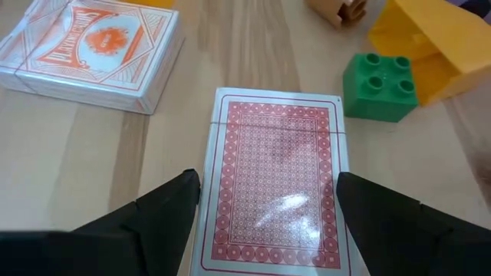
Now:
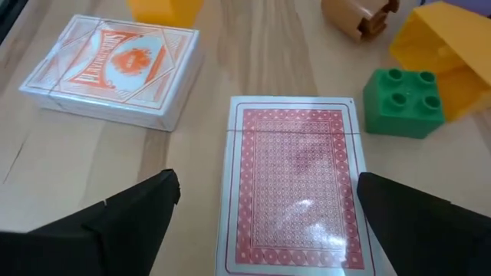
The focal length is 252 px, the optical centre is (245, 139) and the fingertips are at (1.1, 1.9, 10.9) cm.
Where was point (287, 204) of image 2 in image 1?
[268, 201]
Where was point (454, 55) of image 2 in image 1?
[428, 42]
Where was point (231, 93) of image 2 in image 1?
[213, 80]
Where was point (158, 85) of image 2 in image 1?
[136, 66]
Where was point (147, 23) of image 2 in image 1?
[123, 1]
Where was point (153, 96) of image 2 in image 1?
[130, 78]
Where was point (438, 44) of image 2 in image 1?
[414, 30]
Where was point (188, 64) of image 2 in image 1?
[167, 45]
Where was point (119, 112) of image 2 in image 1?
[94, 93]
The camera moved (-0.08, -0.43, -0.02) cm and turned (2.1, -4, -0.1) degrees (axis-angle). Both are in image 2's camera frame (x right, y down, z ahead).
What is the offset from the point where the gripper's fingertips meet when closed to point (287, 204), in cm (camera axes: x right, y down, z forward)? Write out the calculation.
Match in image 1: (268, 201)
Lens distortion: small
Corrected for the turn = (268, 201) rotated by (-2.1, 4, 0.1) degrees = (286, 212)
Parallax in y = 212 − 204 = 8 px, too small to triangulate
Depth ≈ 12.8 cm
Right of the camera = (x − centre x) × depth / focal length = (287 − 245) × 12.8 / 252 = 2.1 cm
Down from the camera = (y − centre y) × depth / focal length = (204 − 139) × 12.8 / 252 = 3.3 cm
Offset = (right, down, depth) − fingertips = (2.1, 3.3, 12.8) − (1.1, 1.9, 10.9) = (1.0, 1.4, 1.9) cm
Between the fingers? no
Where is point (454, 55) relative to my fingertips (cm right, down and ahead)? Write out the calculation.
Match in image 1: (428, 42)
Lens distortion: small
Corrected for the turn = (428, 42) rotated by (-2.1, 4, 0.1) degrees = (454, 48)
Parallax in y = 48 − 55 = -7 px, too small to triangulate
Depth ≈ 13.1 cm
Right of the camera = (x − centre x) × depth / focal length = (454 − 245) × 13.1 / 252 = 10.9 cm
Down from the camera = (y − centre y) × depth / focal length = (55 − 139) × 13.1 / 252 = -4.4 cm
Offset = (right, down, depth) − fingertips = (10.9, -4.4, 13.1) − (1.1, 1.9, 10.9) = (9.8, -6.3, 2.2) cm
Between the fingers? no
